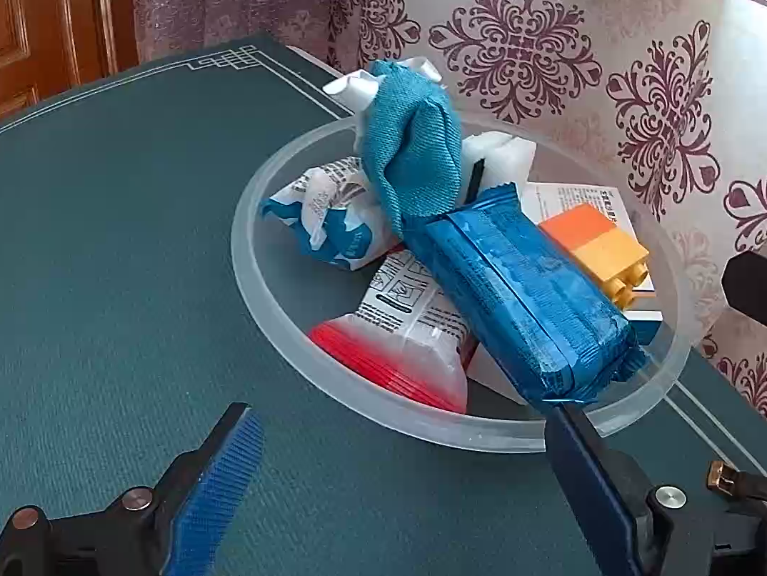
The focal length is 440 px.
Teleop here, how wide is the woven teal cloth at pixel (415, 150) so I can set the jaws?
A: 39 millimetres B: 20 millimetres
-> A: 39 millimetres
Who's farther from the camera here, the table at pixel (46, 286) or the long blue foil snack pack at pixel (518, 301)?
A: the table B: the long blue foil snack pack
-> A: the table
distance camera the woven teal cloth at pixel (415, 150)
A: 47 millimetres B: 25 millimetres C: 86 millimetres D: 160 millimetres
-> D: 160 millimetres
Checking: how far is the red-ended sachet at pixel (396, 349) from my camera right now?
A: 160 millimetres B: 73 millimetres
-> A: 160 millimetres
